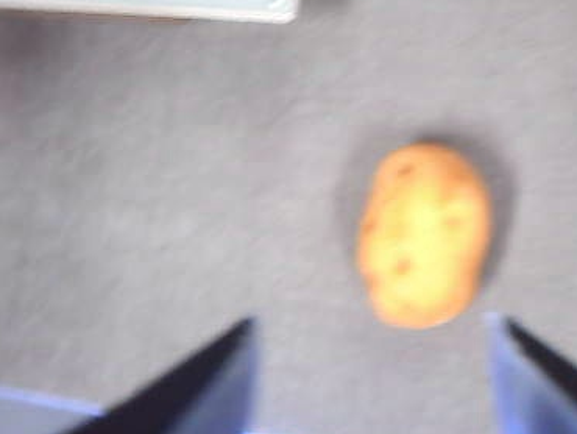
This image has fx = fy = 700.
- please estimate depth for the spot at pixel x=49, y=206
- The depth is 0.475 m.
- At which pixel can you see a potato, and how far away, in meters?
- x=423, y=236, 0.327 m
